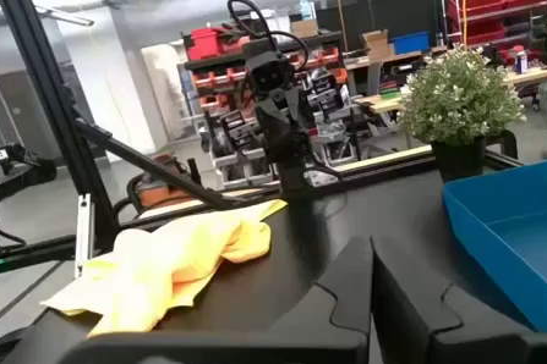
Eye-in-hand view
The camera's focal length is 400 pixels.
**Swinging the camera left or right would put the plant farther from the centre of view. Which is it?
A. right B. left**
B.

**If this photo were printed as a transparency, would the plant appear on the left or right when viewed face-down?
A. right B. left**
B.

